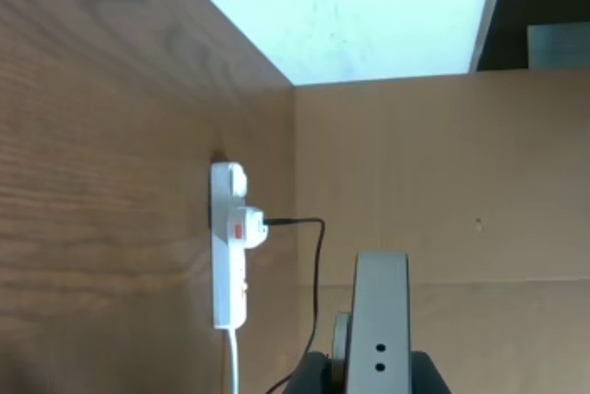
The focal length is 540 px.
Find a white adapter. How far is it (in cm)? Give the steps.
Pixel: (237, 227)
Endpoints: (239, 164), (239, 326)
Size in pixels = 326 − 164 = 162 px
Actual size ≈ 20.9 cm
Depth = focal length × actual size ÷ size in pixels = 540 × 20.9 ÷ 162 = 69.7 cm
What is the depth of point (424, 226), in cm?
108.9
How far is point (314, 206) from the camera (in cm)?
112.5
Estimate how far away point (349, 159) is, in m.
1.120
